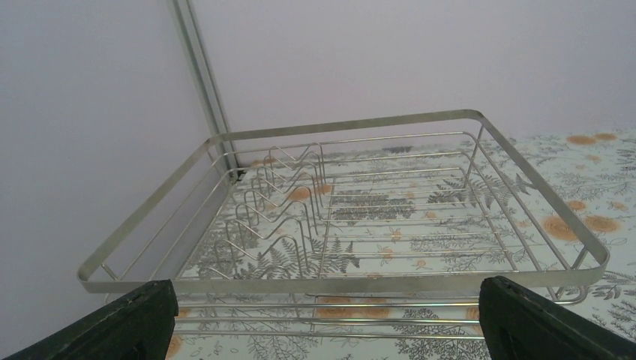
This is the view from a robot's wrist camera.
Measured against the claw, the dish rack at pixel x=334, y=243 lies right.
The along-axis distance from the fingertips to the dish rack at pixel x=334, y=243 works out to 11in.
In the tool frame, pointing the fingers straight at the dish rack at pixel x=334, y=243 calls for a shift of 1in right and 7in down.
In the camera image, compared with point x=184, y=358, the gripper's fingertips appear higher.
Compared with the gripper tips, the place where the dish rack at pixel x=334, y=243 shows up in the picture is higher.
